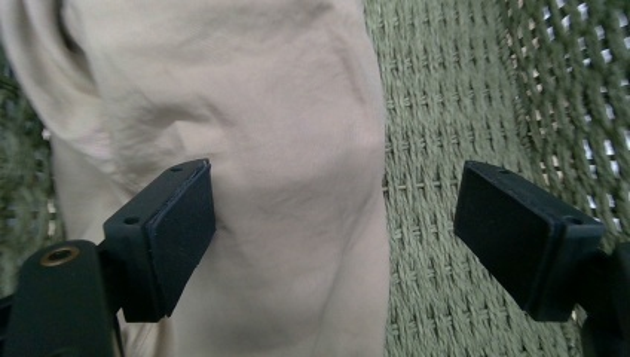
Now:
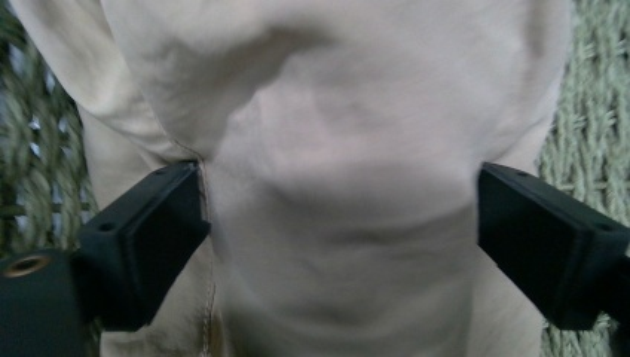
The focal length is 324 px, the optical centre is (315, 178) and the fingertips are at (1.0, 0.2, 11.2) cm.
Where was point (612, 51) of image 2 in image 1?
[418, 102]
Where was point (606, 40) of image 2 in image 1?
[415, 96]
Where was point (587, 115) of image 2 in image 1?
[409, 140]
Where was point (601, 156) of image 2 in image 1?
[419, 166]
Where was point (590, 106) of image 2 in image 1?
[410, 135]
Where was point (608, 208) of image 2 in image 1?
[426, 199]
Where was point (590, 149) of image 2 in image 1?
[413, 162]
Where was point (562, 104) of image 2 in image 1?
[394, 134]
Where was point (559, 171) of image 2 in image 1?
[396, 177]
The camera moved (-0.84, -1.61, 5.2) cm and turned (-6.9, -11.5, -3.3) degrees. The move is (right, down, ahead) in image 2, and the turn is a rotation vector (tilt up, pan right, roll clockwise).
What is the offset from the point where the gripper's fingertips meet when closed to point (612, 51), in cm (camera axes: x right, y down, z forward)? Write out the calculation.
In image 1: (418, 102)
Lens distortion: small
With the camera's turn undone = (418, 102) rotated by (6.9, 11.5, 3.3) degrees = (508, 59)
Shift in x = 508 - 612 = -104 px
Pixels from centre = 508 - 315 = 193 px
Depth = (focal length × move right - pixels from centre × move ahead) / shift = (324 × (-0.84) - 193 × 5.2) / (-104) = (-272.16 - 1003.6) / (-104) = -1275.76 / (-104) = 12.3 cm
Right of the camera = (x - centre x) × depth / focal length = (612 - 315) × 12.3 / 324 = 11.3 cm
Down from the camera = (y - centre y) × depth / focal length = (51 - 178) × 12.3 / 324 = -4.8 cm
From the fingertips = (right, down, depth) - fingertips = (11.3, -4.8, 12.3) - (1.0, 0.2, 11.2) = (10.3, -5.0, 1.1) cm
If I closed now, would that point be between the fingertips? no
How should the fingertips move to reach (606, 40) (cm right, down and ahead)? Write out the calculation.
In image 1: (415, 96)
Lens distortion: small
With the camera's turn undone = (415, 96) rotated by (6.9, 11.5, 3.3) degrees = (505, 52)
Shift in x = 505 - 606 = -101 px
Pixels from centre = 505 - 315 = 190 px
Depth = (focal length × move right - pixels from centre × move ahead) / shift = (324 × (-0.84) - 190 × 5.2) / (-101) = (-272.16 - 988) / (-101) = -1260.16 / (-101) = 12.5 cm
Right of the camera ≈ 11.4 cm
Down from the camera ≈ -5.4 cm
From the fingertips = (right, down, depth) - fingertips = (11.4, -5.4, 12.5) - (1.0, 0.2, 11.2) = (10.4, -5.6, 1.3) cm
If I closed now, would that point be between the fingertips? no
